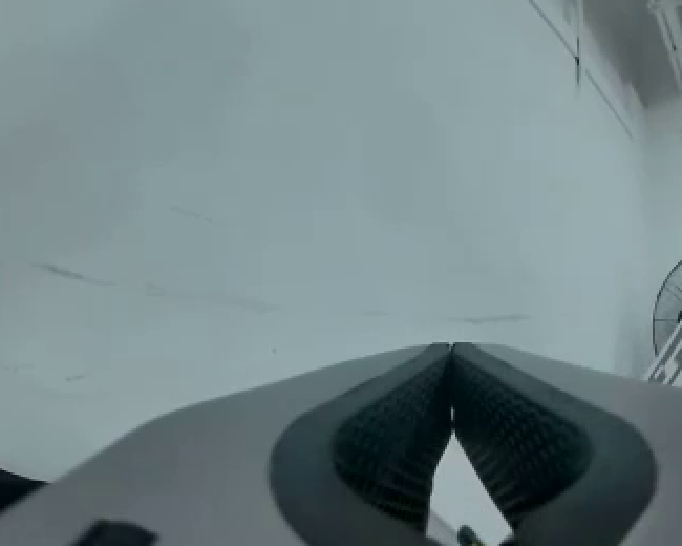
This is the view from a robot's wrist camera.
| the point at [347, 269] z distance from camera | 21 in |
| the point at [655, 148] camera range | 56 in |
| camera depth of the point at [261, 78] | 17 in |
